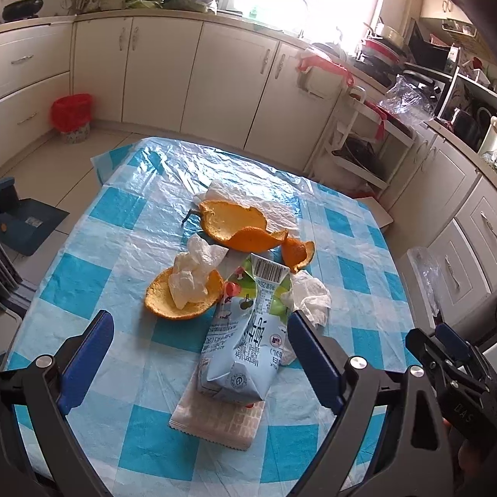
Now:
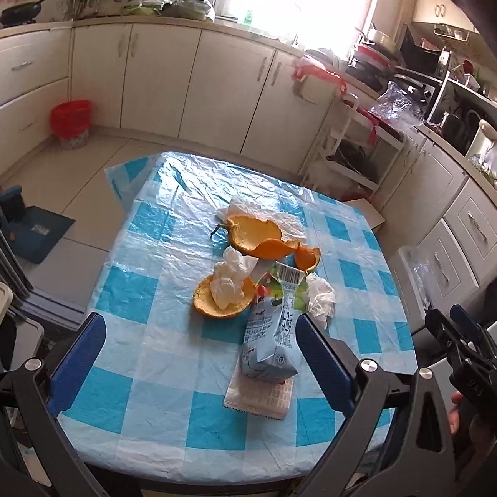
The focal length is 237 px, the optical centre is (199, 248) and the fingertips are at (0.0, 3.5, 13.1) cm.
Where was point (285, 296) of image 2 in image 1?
[259, 297]
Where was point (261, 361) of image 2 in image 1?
[212, 381]
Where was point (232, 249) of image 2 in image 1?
[197, 237]
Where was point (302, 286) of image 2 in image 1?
[284, 285]
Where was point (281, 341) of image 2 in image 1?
[244, 355]
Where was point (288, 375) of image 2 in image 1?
[252, 399]
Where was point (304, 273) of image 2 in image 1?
[289, 269]
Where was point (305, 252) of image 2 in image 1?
[294, 245]
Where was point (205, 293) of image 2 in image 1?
[163, 288]
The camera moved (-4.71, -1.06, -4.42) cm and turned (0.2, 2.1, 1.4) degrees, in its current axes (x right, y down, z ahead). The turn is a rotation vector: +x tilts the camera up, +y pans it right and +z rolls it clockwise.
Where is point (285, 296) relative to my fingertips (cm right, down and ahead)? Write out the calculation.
Match in image 1: (259, 297)
Lens distortion: too large to triangulate
Depth by eye ~ 23.9 cm
Right of the camera ~ 9.3 cm
Down from the camera ~ 5.2 cm
Offset = (right, down, depth) - fingertips = (9.3, 5.2, 23.9) - (0.0, 3.5, 13.1) = (9.3, 1.7, 10.8) cm
Is that point where the fingertips would close? no
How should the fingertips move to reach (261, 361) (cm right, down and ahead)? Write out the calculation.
Match in image 1: (212, 381)
Lens distortion: too large to triangulate
Depth by eye ~ 17.8 cm
Right of the camera ~ 5.3 cm
Down from the camera ~ 9.5 cm
Offset = (right, down, depth) - fingertips = (5.3, 9.5, 17.8) - (0.0, 3.5, 13.1) = (5.3, 6.0, 4.7) cm
Is that point where the fingertips would close? no
